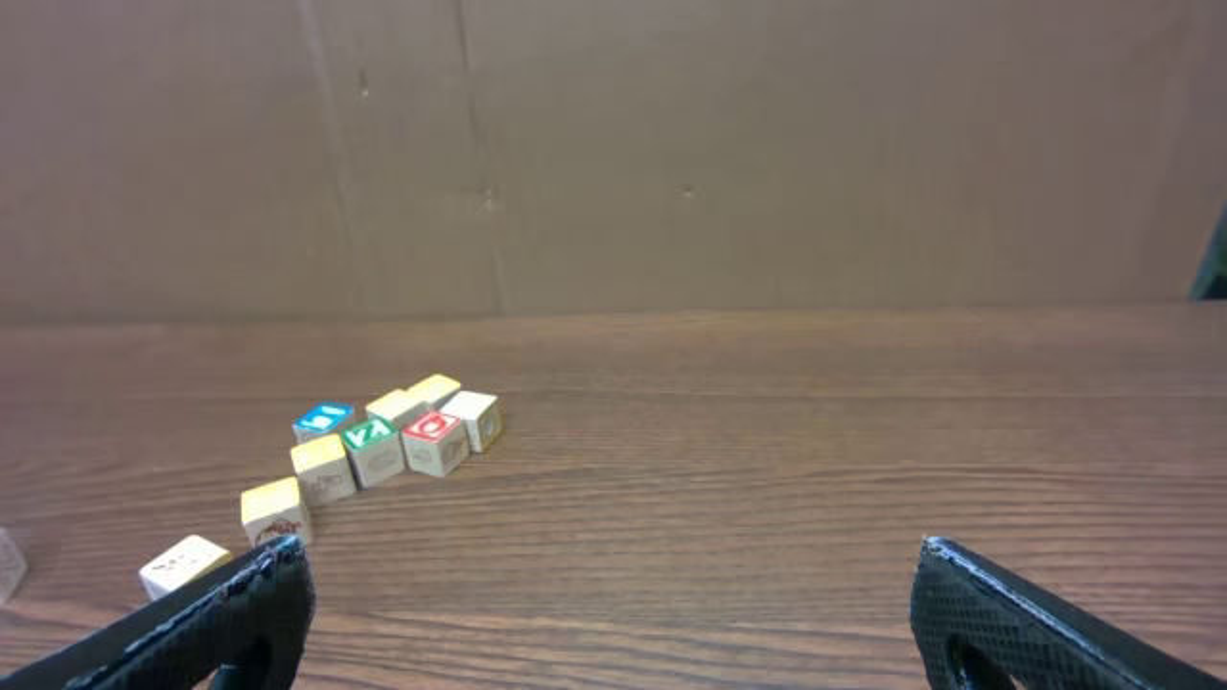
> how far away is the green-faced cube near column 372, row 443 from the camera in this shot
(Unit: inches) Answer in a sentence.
The green-faced cube near column 372, row 443 appears at a camera distance of 15.7 inches.
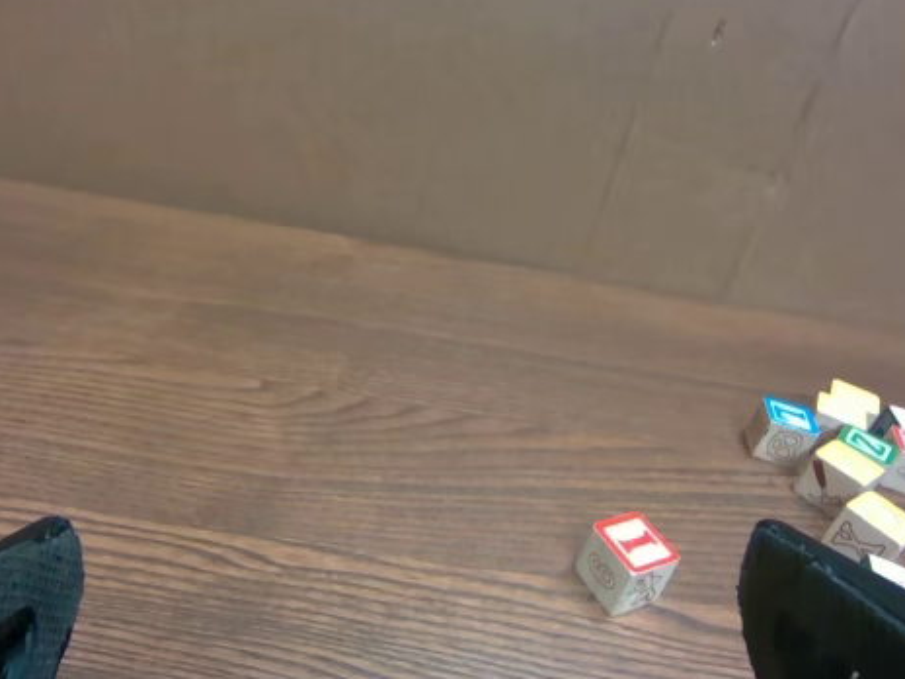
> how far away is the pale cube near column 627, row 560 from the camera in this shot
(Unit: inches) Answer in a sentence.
The pale cube near column 627, row 560 appears at a camera distance of 11.0 inches.
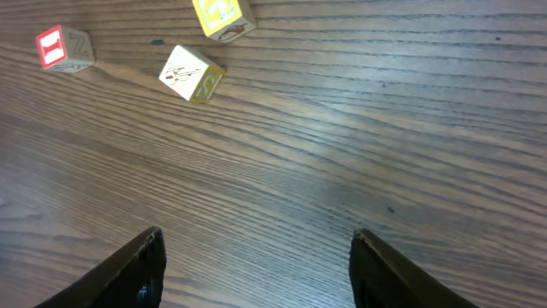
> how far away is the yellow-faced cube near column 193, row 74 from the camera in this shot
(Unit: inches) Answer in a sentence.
The yellow-faced cube near column 193, row 74 appears at a camera distance of 8.9 inches.
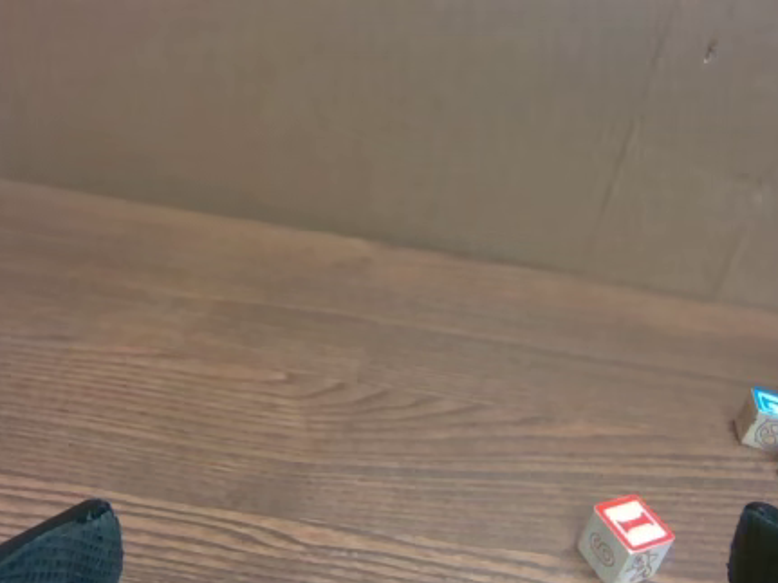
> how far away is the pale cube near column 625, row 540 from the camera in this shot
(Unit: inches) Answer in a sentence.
The pale cube near column 625, row 540 appears at a camera distance of 11.0 inches.
